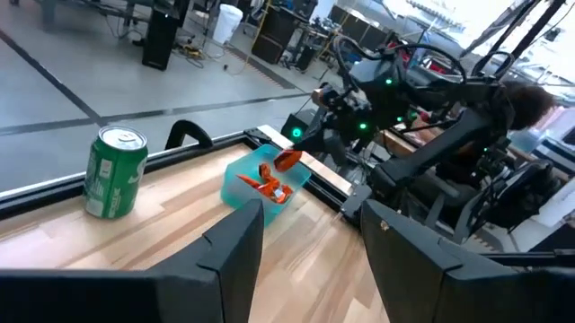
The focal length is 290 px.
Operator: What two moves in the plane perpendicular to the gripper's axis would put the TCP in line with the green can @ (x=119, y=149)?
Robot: left: 8.5 inches, then down: 1.8 inches
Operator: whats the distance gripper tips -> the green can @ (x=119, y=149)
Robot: around 12.6 inches
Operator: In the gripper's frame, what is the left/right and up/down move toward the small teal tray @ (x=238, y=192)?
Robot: left: 4.1 inches, then down: 6.8 inches
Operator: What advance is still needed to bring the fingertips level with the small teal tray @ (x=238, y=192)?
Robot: around 14.9 inches
